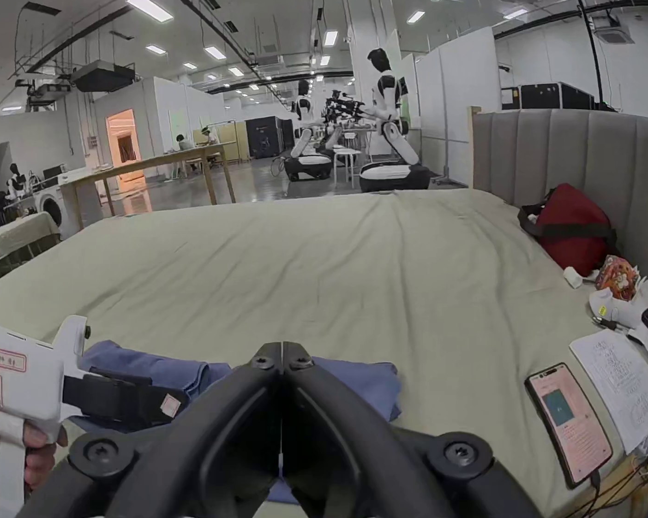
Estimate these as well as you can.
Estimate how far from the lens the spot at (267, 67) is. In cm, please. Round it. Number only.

689

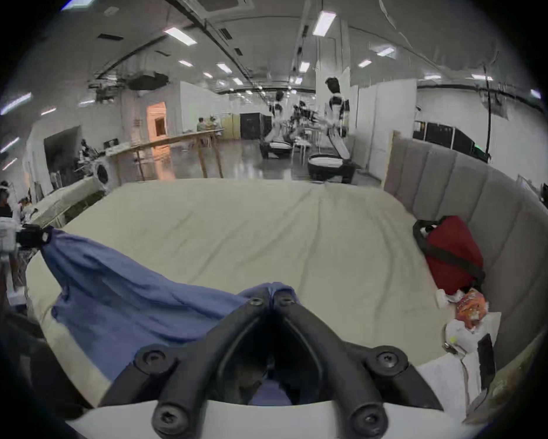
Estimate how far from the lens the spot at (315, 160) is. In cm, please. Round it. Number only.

223

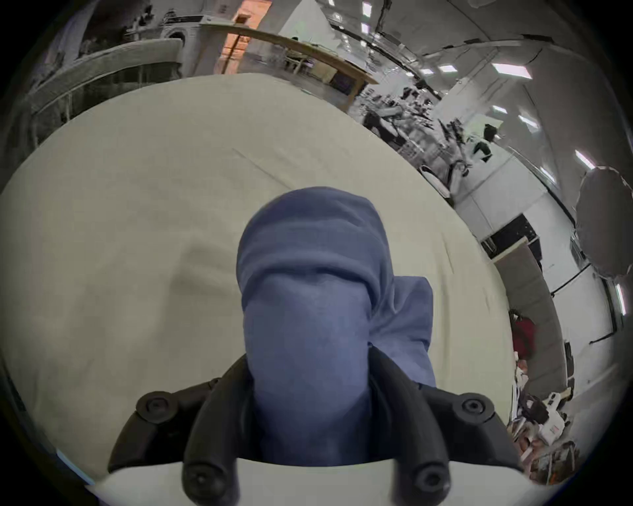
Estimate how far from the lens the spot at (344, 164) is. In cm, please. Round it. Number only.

34

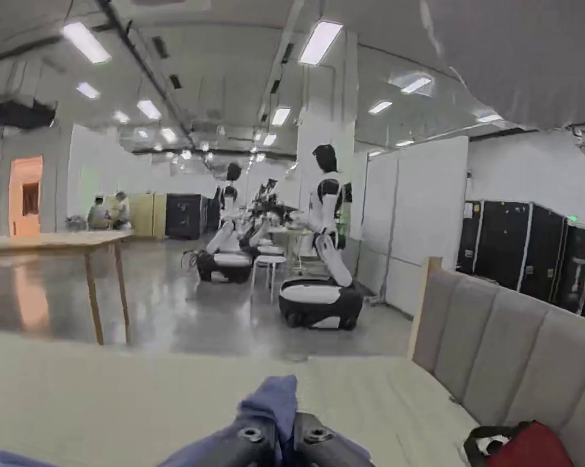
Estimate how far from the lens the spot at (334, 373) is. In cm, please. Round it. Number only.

82

